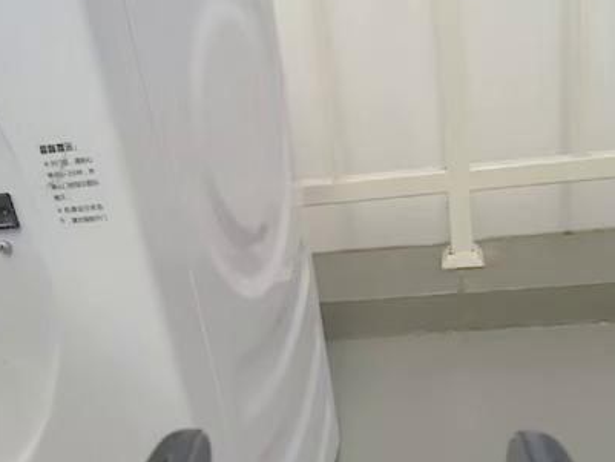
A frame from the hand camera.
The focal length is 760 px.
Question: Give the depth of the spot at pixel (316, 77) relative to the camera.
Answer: 127.5 centimetres

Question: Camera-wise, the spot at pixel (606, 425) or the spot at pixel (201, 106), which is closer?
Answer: The spot at pixel (201, 106)

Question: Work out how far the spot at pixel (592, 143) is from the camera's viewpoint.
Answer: 124.7 centimetres

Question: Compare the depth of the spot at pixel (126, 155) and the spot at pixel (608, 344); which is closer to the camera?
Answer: The spot at pixel (126, 155)

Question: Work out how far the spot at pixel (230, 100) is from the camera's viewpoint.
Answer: 60.6 centimetres

